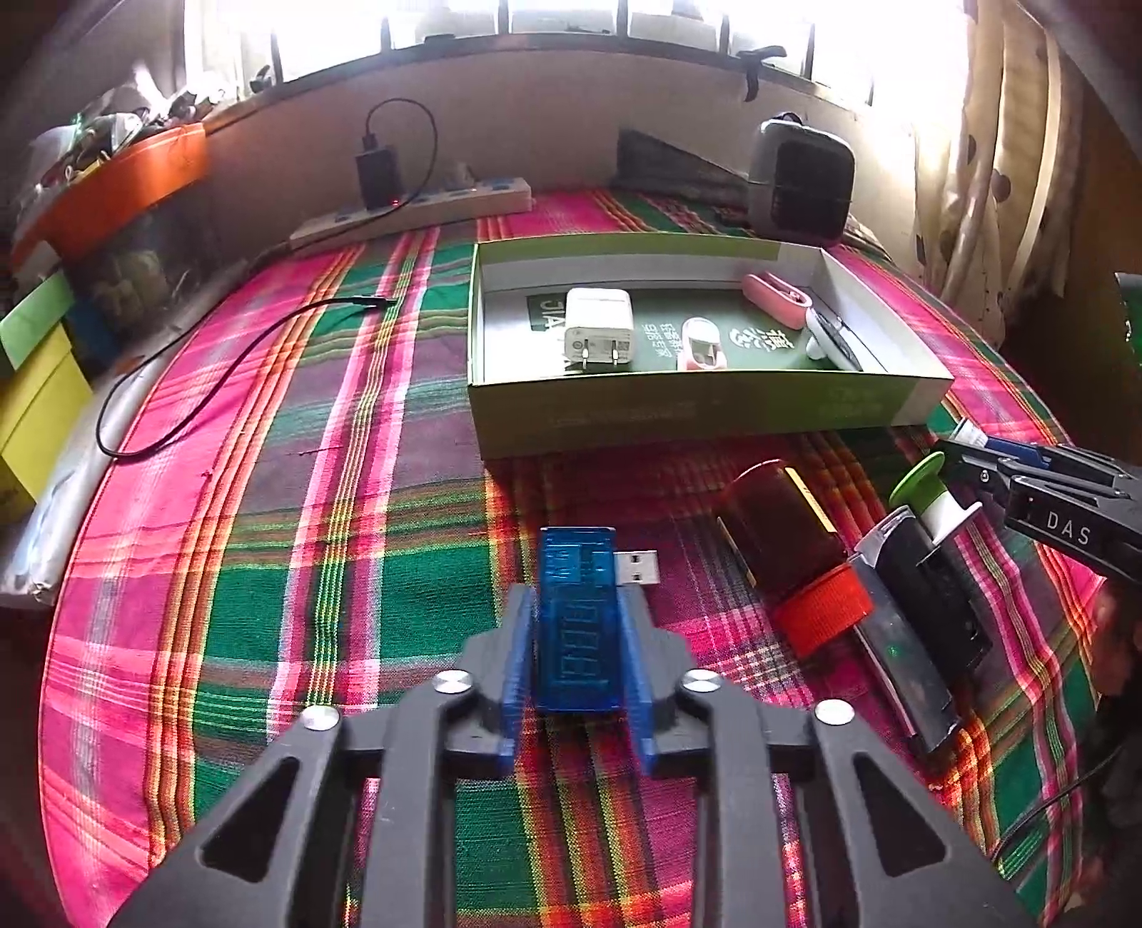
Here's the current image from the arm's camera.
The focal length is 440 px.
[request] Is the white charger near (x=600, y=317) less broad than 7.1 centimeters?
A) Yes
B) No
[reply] A)
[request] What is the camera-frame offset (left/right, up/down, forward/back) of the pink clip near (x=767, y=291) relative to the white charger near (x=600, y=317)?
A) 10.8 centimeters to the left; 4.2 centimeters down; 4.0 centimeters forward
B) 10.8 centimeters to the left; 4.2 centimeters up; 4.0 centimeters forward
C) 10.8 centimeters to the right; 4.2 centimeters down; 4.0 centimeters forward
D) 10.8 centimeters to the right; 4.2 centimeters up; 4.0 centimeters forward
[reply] D)
